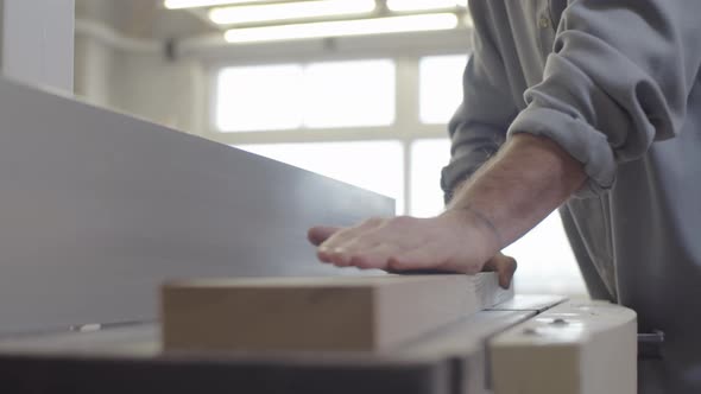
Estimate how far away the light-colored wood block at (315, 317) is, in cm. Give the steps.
Endpoints: (161, 302), (513, 295)
True span ≈ 17.4 cm
Apparent span = √((513 - 161)² + (302 - 295)²) = 352 px
Focal length ≈ 800 px
Depth = focal length × true span / apparent span = 800 × 17.4 / 352 = 39.5 cm
